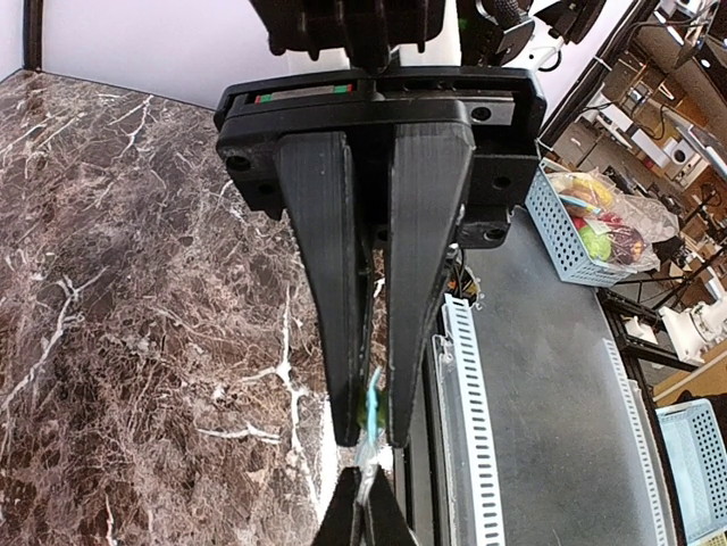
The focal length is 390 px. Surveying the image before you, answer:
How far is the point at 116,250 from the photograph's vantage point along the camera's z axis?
354mm

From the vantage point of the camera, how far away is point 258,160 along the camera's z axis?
0.110 m

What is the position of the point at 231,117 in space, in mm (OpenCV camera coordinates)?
(-36, -46, 104)

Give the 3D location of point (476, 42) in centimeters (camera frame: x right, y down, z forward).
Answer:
(6.4, -12.0, 17.1)

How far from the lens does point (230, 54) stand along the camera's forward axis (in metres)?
0.560

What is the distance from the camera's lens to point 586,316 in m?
0.636

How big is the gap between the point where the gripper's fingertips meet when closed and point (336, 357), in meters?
0.035

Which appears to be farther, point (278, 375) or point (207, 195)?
point (207, 195)

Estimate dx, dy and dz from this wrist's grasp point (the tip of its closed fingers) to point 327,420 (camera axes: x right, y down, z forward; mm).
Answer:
(-26, 79, 247)

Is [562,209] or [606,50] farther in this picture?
[562,209]

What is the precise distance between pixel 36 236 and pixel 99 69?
441mm

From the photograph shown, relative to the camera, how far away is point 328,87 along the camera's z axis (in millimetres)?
104

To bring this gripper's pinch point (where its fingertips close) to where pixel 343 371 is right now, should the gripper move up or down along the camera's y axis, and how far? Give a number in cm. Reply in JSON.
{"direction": "up", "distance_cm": 3.1}

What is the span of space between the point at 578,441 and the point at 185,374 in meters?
0.491

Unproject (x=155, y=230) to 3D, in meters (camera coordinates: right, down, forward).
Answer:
(-0.219, -0.049, 0.391)

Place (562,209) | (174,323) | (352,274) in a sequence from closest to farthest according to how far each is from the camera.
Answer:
(352,274) < (174,323) < (562,209)

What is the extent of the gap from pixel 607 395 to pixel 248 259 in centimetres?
58.0

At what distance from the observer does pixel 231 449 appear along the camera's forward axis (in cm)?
28.8

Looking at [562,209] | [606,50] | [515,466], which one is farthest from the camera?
[562,209]

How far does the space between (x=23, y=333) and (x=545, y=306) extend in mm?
701

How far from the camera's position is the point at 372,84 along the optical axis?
102mm

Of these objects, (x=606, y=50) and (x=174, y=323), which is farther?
(x=606, y=50)

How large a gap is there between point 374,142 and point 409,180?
1.7cm

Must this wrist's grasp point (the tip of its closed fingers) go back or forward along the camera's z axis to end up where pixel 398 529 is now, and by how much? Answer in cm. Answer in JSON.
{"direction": "back", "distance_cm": 3.0}

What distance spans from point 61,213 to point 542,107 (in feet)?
1.499

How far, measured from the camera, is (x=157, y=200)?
41.6 centimetres

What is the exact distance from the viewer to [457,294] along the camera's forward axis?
1.699ft
